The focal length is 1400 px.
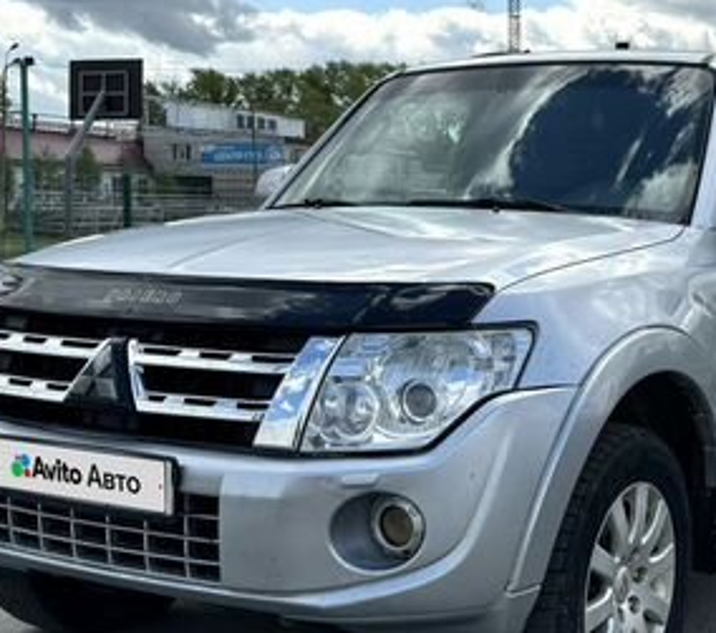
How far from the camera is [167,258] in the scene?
11.6ft

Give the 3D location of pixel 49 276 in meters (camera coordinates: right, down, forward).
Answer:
(-0.77, -0.10, 3.60)

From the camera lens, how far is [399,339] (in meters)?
3.09

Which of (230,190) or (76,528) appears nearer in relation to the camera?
(76,528)

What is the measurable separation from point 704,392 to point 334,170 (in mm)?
1727

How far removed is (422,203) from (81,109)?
17.2m

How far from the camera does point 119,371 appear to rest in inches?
130

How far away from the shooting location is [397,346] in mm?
3090

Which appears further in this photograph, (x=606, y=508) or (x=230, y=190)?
(x=230, y=190)

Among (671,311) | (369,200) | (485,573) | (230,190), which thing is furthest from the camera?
(230,190)

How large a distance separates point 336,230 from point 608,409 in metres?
0.97

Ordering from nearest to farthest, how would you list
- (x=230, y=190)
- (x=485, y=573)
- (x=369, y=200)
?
(x=485, y=573), (x=369, y=200), (x=230, y=190)

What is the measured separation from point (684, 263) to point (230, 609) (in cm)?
157

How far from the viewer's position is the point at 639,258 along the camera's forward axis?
367cm

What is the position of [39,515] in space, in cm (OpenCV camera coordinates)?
(-76, 48, 346)

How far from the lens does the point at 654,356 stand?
3.50 metres

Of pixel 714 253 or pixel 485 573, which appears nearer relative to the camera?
pixel 485 573

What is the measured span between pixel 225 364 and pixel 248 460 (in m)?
0.23

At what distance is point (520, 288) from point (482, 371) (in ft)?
0.76

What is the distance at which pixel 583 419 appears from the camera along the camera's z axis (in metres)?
3.19

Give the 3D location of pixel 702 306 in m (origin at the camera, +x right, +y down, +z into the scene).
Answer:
(0.96, -0.03, 3.85)

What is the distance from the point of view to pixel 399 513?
3036mm

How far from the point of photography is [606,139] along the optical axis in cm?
438
